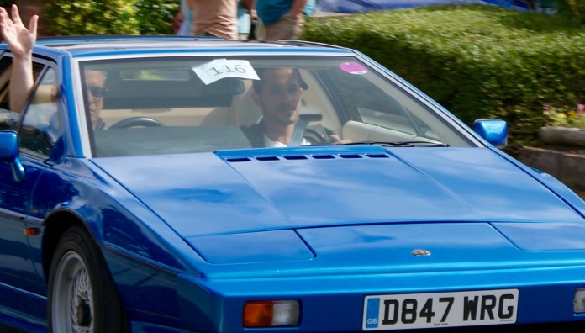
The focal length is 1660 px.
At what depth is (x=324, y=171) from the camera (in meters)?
5.90

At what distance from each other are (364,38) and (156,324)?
298 inches

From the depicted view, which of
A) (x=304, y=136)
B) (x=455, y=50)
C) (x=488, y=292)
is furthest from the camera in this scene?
(x=455, y=50)

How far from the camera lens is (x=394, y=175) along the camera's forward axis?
593cm

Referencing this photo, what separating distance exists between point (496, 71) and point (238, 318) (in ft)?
21.7

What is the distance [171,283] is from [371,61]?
2023 millimetres

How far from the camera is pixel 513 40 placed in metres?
11.8

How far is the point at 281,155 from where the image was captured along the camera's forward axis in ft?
19.8

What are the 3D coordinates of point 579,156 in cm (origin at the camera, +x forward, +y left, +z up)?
(1114, -192, 6)

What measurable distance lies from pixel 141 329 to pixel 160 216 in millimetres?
368

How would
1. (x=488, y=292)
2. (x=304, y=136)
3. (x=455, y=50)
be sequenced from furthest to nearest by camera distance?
(x=455, y=50) > (x=304, y=136) > (x=488, y=292)

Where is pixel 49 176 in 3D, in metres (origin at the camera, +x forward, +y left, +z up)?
(5.90, 0.87, -0.03)

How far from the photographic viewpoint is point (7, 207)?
6.11 m

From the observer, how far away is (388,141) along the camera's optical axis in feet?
21.2

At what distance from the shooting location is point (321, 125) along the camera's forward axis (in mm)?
6484

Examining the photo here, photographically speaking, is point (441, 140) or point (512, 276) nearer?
point (512, 276)

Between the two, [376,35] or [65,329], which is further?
[376,35]

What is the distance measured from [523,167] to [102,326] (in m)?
1.81

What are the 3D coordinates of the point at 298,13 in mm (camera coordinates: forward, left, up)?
(11641, -44, 1077)

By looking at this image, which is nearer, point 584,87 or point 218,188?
point 218,188

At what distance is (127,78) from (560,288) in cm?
194

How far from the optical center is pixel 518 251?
5.45 meters

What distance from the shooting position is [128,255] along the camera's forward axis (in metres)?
5.32
